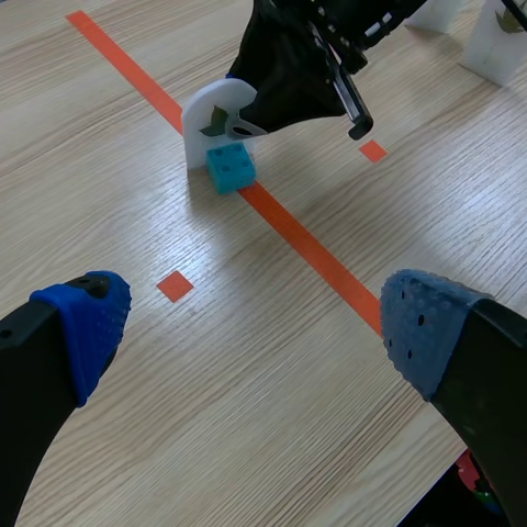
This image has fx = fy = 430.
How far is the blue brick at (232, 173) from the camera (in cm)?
35.4
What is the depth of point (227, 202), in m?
0.352
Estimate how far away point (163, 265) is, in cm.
32.6
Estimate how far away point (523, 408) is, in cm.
7.8
